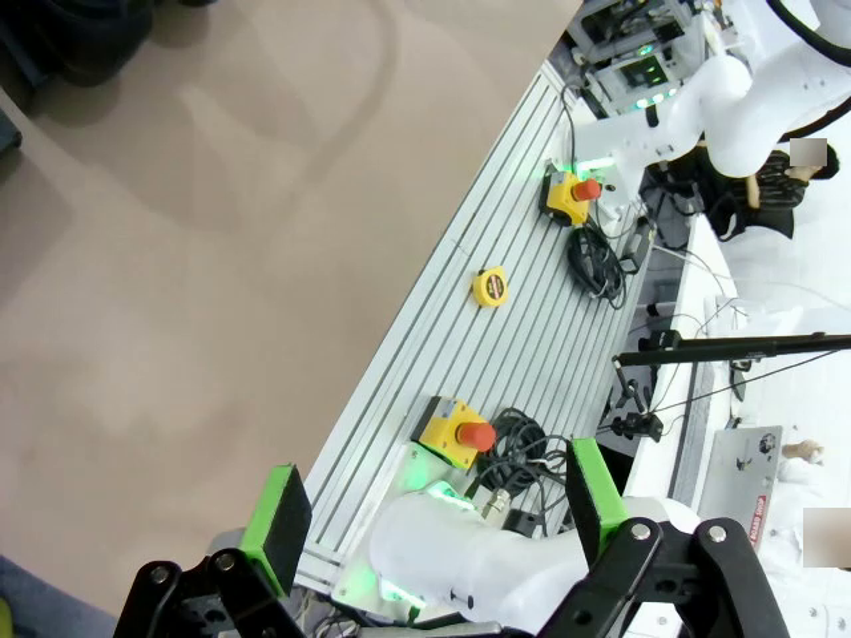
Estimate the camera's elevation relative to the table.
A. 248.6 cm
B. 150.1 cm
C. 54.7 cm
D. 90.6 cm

C

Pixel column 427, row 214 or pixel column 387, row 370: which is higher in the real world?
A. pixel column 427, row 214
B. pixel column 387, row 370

A

